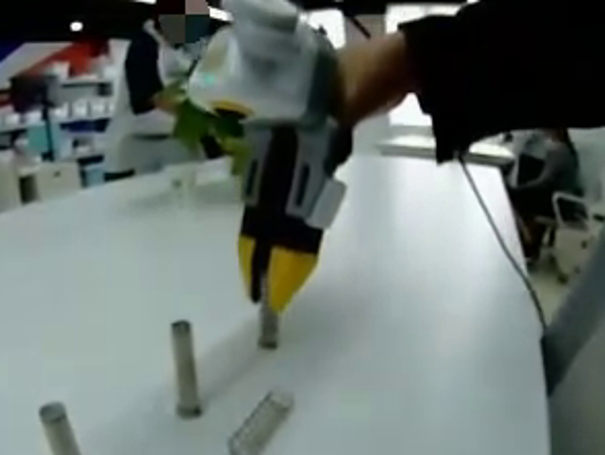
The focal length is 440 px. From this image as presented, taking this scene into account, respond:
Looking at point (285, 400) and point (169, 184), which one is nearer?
point (285, 400)

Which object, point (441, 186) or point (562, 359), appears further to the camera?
point (441, 186)

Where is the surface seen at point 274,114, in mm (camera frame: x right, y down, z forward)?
(-15, -66, 249)

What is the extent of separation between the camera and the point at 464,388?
266 millimetres

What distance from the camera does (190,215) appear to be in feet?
2.573

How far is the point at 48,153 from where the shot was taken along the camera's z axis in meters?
3.509

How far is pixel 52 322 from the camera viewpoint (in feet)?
1.152

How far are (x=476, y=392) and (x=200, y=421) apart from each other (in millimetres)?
181

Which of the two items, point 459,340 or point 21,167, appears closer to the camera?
point 459,340

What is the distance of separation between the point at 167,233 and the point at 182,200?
9.82 inches

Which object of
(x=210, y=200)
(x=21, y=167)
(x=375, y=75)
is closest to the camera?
(x=375, y=75)

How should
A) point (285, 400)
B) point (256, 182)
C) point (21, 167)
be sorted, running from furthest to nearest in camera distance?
point (21, 167)
point (256, 182)
point (285, 400)

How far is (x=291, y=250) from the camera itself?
284 mm

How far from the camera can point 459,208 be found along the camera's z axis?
34.55 inches

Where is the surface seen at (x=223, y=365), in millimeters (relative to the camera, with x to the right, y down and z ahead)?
(-55, 96, 291)

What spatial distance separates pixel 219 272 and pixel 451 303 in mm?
252

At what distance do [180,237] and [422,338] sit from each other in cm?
41.3

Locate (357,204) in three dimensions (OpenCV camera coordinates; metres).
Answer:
(0.109, -0.047, 0.867)

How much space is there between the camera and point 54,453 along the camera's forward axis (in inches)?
5.69

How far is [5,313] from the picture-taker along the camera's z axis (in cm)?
36.4

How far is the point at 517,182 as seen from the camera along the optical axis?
11.673ft

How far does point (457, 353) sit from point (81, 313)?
338 millimetres

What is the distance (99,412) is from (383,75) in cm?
28.4
